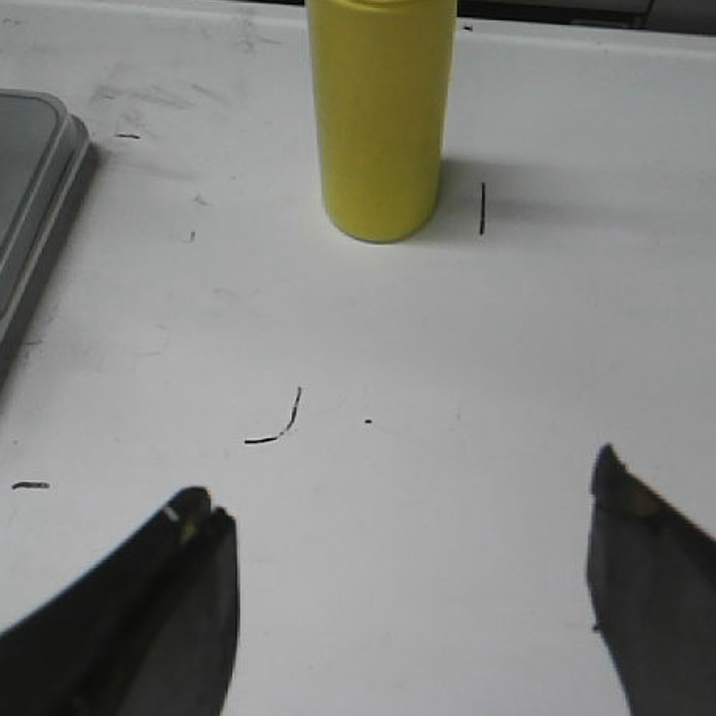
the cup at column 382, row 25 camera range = 286mm
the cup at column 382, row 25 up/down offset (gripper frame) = up: 75mm
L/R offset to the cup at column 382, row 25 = left: 8mm
